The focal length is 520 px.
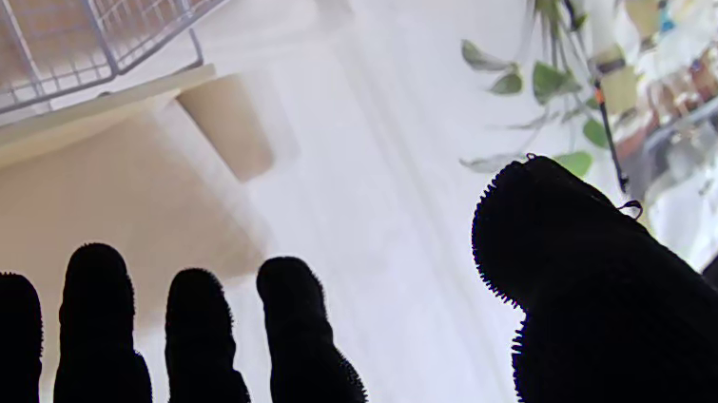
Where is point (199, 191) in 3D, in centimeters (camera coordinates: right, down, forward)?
(-17.1, -1.1, 53.4)

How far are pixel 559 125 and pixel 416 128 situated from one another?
1.225 ft

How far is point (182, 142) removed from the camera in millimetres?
524

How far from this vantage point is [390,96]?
0.795 metres

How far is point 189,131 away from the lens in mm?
532

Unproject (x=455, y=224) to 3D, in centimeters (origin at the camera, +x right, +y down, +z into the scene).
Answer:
(14.5, 3.7, 87.2)

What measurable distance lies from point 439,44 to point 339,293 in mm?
442

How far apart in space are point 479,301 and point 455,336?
0.268 feet

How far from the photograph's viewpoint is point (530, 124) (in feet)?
3.330

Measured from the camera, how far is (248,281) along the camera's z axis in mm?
573

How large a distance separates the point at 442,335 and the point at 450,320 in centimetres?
2.8

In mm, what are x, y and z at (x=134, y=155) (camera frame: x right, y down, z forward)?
(-221, -46, 481)

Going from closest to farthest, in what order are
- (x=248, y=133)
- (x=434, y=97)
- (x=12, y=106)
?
(x=12, y=106) → (x=248, y=133) → (x=434, y=97)

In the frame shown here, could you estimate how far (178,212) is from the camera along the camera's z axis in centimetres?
51.1

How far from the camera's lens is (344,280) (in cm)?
70.2

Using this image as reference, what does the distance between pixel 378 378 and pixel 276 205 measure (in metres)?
0.287

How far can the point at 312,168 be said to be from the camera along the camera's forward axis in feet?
2.236

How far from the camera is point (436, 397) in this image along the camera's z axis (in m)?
0.809

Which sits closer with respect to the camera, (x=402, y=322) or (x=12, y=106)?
(x=12, y=106)

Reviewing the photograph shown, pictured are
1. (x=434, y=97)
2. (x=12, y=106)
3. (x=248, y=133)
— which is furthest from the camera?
(x=434, y=97)

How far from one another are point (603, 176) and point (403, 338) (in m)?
0.624

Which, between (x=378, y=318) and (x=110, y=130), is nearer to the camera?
(x=110, y=130)
